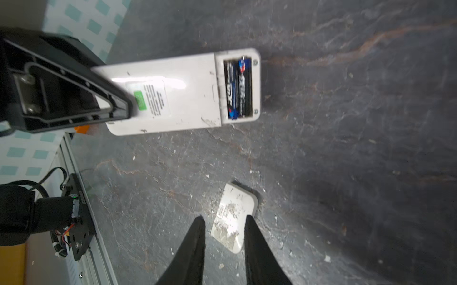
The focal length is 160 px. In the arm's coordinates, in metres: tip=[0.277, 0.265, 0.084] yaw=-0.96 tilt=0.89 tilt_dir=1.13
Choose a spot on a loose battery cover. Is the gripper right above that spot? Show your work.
Loose battery cover: pixel (235, 212)
Going straight down, the gripper lands at: (263, 209)
Error right in the picture ≈ -0.026 m
Error up in the picture ≈ -0.002 m
Picture right, in the arm's axes = (cos(yaw), sin(yaw)) = (cos(-0.96), sin(-0.96)) = (0.574, -0.819)
Picture up, in the arm's axes = (-sin(yaw), cos(yaw)) = (0.819, 0.574)
Move = error right * picture right + error up * picture up = -0.026 * (0.574, -0.819) + (-0.002) * (0.819, 0.574) = (-0.017, 0.020) m
Target = tip + move = (0.277, 0.265) + (-0.017, 0.020) = (0.260, 0.285) m
Length of the move = sqrt((-0.017)^2 + 0.020^2) = 0.026 m
Lined up (within 0.02 m)? 0.026 >= 0.02, so no
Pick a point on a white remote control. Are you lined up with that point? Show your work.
White remote control: pixel (173, 91)
Going straight down, the gripper lands at: (263, 209)
Error right in the picture ≈ -0.039 m
Error up in the picture ≈ 0.091 m
Picture right, in the arm's axes = (cos(yaw), sin(yaw)) = (cos(-0.96), sin(-0.96)) = (0.574, -0.819)
Picture up, in the arm's axes = (-sin(yaw), cos(yaw)) = (0.819, 0.574)
Move = error right * picture right + error up * picture up = -0.039 * (0.574, -0.819) + 0.091 * (0.819, 0.574) = (0.052, 0.084) m
Target = tip + move = (0.277, 0.265) + (0.052, 0.084) = (0.329, 0.349) m
Length of the move = sqrt(0.052^2 + 0.084^2) = 0.099 m
Lined up (within 0.02 m)? 0.099 >= 0.02, so no
